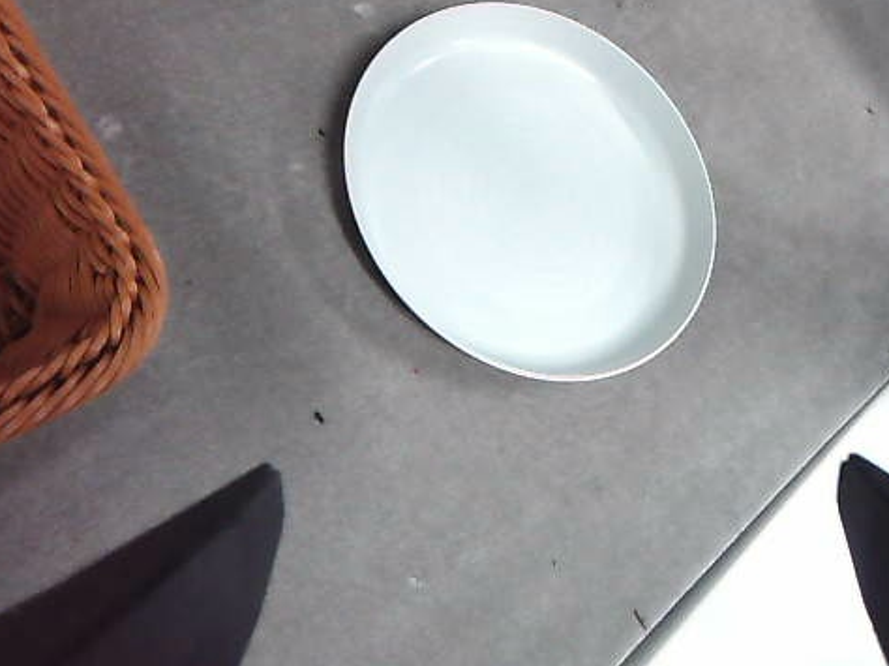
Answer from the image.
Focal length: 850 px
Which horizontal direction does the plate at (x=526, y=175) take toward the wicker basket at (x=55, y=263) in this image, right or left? left
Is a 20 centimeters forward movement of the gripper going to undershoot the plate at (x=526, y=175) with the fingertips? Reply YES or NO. YES
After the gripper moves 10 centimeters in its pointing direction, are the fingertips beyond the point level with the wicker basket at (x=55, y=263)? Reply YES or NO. NO
